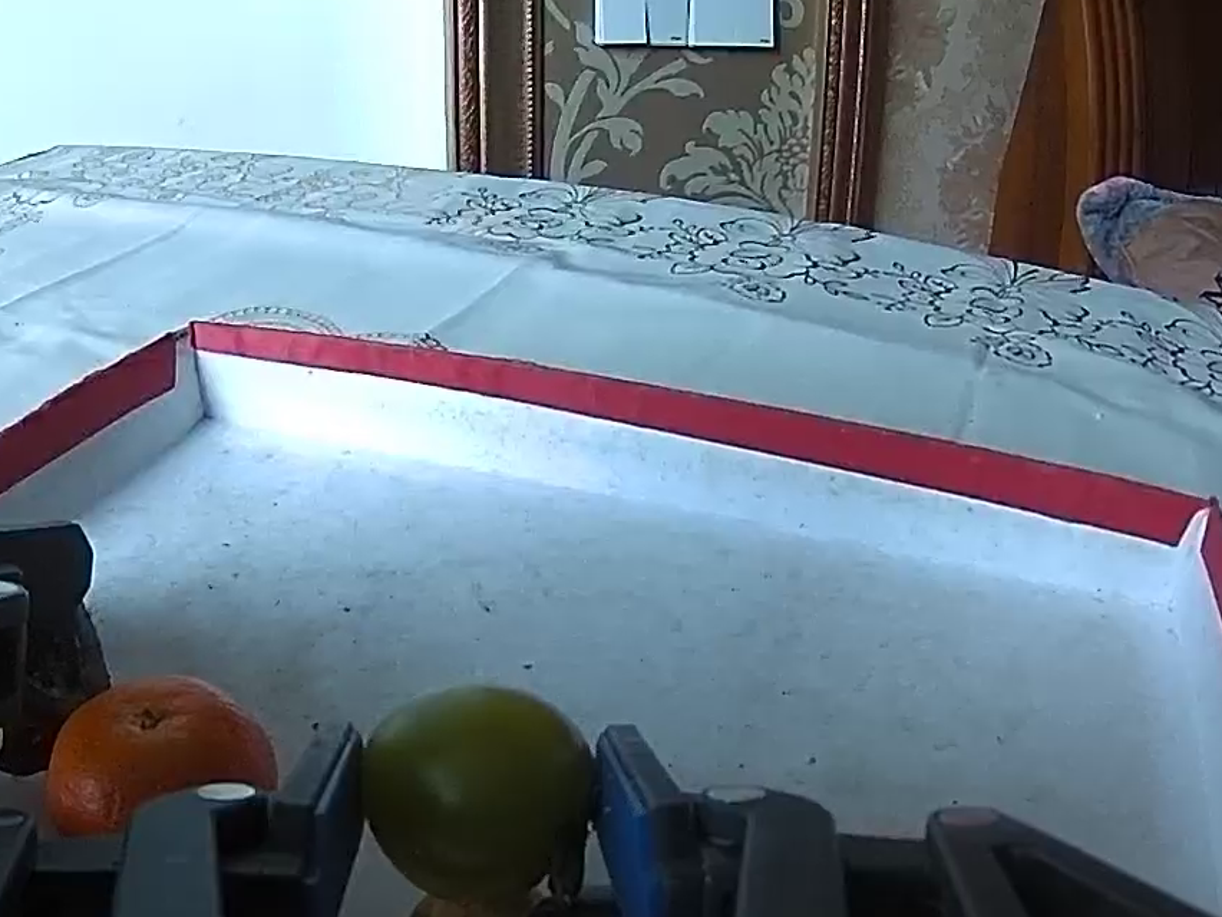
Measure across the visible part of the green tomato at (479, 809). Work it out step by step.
Actual span ≈ 2.8 cm
Edges: (471, 686), (485, 898)
Apparent span = √((485 − 471)² + (898 − 686)²) = 212 px
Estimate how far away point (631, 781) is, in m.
0.114
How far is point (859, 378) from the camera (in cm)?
38.2
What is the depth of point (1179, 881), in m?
0.174
